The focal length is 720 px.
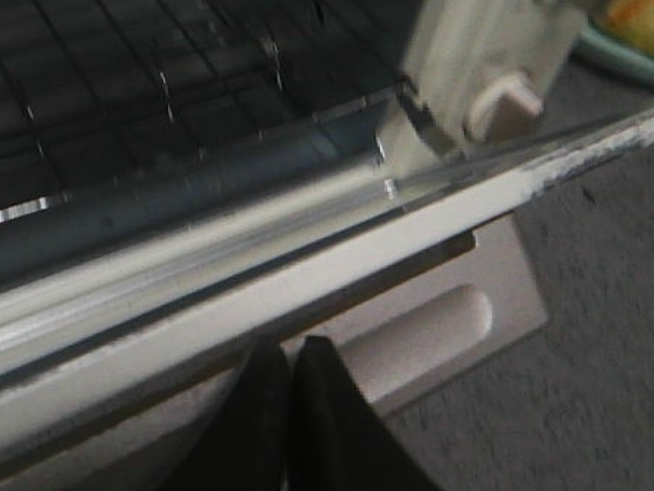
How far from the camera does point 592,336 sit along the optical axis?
13.30 inches

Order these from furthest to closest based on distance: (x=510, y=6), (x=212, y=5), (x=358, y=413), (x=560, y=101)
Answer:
(x=560, y=101)
(x=212, y=5)
(x=510, y=6)
(x=358, y=413)

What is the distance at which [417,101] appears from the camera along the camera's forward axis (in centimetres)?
29.2

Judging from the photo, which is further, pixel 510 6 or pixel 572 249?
pixel 572 249

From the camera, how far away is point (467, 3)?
25.3cm

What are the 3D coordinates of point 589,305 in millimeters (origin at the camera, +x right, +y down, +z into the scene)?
(121, 27, 348)

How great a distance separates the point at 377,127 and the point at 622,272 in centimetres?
14.4

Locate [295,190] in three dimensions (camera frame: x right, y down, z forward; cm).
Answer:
(-1.4, -2.3, 31.0)

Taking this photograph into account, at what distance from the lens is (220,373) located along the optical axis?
0.159 meters

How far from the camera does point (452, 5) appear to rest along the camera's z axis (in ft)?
0.842

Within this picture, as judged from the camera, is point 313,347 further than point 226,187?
No

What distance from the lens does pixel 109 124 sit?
327mm

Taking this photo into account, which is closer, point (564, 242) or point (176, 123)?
point (176, 123)

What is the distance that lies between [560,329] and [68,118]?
242 mm

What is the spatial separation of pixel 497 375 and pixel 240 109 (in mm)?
168

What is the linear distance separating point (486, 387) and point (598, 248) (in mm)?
107

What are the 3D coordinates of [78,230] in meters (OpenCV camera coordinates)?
(-0.100, -0.006, 0.288)

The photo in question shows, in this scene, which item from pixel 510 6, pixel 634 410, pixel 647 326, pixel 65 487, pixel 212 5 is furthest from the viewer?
pixel 212 5

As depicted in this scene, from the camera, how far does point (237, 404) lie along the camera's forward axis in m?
0.091

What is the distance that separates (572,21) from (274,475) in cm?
25.1

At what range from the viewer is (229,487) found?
7.4cm

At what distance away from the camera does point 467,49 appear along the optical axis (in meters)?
0.267

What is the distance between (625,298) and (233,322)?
10.06 inches
